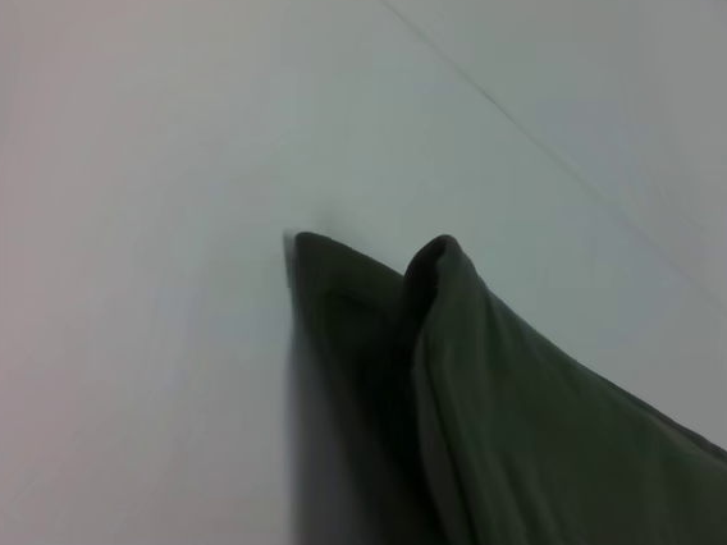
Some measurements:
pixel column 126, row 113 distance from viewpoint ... 20.4 centimetres
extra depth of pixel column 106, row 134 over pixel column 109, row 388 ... 2.8 centimetres
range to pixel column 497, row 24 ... 41.0 centimetres
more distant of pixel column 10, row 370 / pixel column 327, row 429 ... pixel column 327, row 429
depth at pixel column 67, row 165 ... 18.5 centimetres
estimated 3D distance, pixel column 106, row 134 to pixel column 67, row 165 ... 1.6 centimetres
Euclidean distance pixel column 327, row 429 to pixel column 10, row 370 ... 8.3 centimetres
